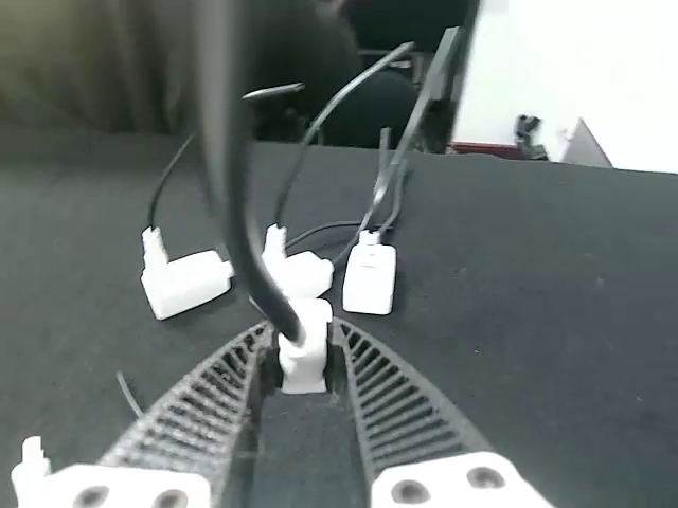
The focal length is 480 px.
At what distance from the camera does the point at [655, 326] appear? The point at [655, 326] sits about 283 mm away.
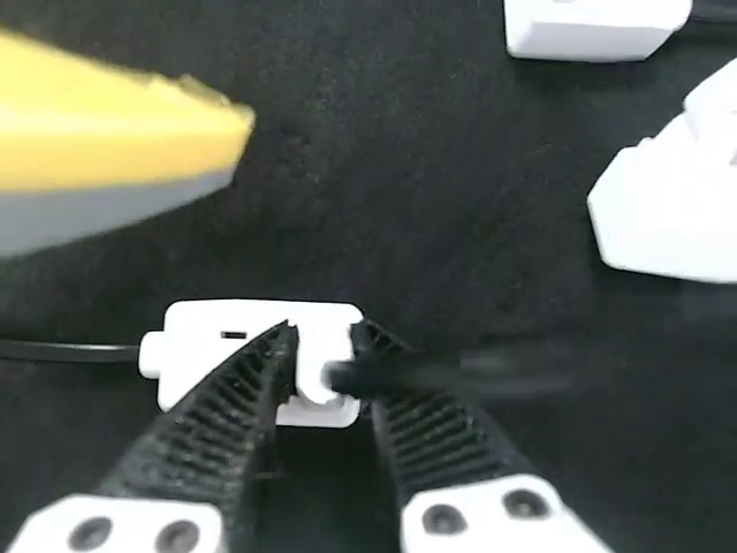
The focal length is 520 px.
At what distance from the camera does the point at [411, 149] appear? The point at [411, 149] sits about 161 mm away.
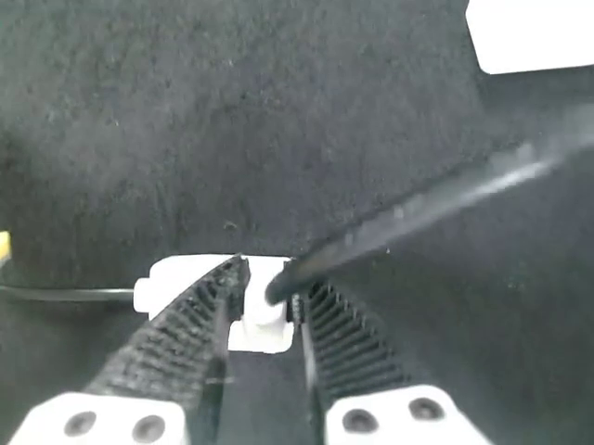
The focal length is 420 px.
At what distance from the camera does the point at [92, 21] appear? The point at [92, 21] sits about 155 mm away.
